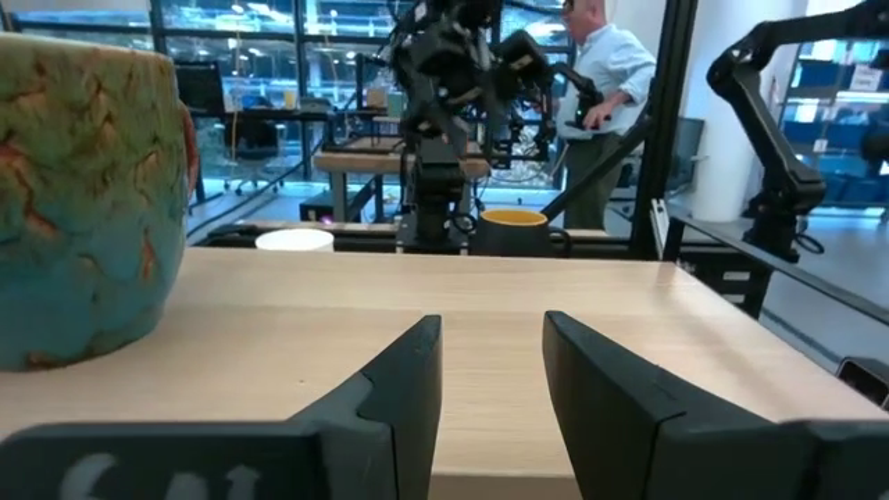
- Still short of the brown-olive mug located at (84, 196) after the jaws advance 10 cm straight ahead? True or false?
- false
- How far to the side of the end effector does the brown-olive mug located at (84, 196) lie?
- 13 cm to the left
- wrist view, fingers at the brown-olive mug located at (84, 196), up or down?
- up
